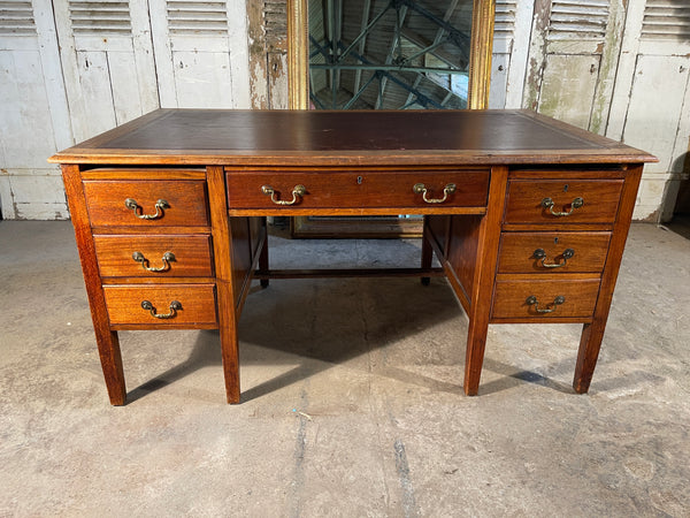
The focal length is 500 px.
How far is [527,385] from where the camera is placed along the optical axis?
2105 mm

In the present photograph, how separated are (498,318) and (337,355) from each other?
77cm

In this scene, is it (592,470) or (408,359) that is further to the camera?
(408,359)

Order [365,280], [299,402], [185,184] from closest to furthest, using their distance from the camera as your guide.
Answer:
[185,184]
[299,402]
[365,280]

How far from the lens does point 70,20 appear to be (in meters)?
3.55

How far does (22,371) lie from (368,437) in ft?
4.98

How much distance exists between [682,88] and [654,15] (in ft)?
1.93

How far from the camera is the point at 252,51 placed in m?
3.62

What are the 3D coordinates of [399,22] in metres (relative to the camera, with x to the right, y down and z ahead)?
(0.37, -1.62, 3.44)

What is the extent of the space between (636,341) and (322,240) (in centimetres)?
216

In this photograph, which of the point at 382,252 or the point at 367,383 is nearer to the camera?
the point at 367,383

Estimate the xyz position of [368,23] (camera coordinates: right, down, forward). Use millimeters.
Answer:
(161, -1605, 3430)

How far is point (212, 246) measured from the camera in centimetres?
172

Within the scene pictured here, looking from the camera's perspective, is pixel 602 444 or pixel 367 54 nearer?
pixel 602 444

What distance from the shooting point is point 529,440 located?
5.87 feet

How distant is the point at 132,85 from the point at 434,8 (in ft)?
7.33

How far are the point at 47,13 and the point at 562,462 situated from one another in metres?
4.16

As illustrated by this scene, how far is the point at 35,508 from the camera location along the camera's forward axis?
4.92ft

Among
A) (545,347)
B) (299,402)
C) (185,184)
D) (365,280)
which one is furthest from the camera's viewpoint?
(365,280)

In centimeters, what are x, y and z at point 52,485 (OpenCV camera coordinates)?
(-92, 71, 158)

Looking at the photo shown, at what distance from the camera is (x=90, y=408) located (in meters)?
1.94

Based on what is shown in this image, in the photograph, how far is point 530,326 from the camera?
2.59 meters

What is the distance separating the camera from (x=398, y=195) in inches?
66.8
